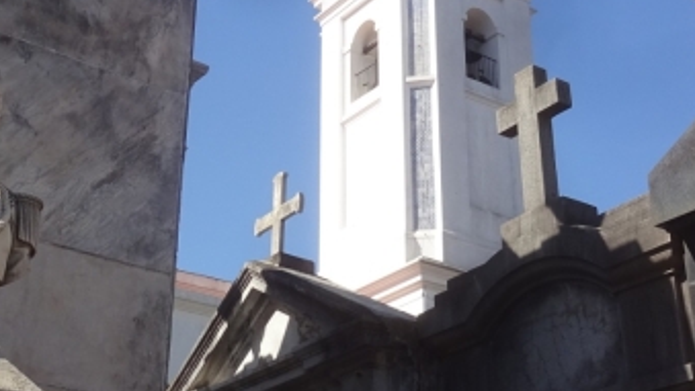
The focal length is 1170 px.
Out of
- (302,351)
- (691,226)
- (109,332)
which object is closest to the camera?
(109,332)

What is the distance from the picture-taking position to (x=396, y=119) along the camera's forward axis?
2265 cm

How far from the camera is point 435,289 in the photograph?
67.3ft

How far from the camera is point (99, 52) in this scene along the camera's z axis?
268 inches

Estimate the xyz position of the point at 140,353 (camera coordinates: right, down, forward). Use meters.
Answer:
(-1.13, 0.85, 6.37)

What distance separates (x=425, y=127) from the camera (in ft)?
74.1

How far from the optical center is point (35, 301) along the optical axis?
608 cm

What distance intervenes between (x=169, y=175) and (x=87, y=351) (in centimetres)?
118

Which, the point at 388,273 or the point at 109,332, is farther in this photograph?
the point at 388,273

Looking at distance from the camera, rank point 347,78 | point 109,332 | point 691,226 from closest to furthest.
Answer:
point 109,332 → point 691,226 → point 347,78

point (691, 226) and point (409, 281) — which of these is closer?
point (691, 226)

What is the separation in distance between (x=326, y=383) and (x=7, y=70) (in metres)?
5.25

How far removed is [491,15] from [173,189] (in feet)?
61.3

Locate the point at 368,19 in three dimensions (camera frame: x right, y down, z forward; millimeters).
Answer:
(432, -3764, 24842)

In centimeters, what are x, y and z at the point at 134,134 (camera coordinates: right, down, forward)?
(-125, -36, 680)

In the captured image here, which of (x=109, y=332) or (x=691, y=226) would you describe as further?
(x=691, y=226)

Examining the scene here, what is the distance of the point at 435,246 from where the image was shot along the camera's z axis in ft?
69.9

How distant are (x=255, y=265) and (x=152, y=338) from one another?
5.98 metres

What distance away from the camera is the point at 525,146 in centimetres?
995

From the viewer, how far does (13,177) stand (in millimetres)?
6210

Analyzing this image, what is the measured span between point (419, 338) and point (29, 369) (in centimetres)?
467

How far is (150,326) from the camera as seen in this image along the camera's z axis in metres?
6.47

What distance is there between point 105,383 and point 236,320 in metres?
6.28
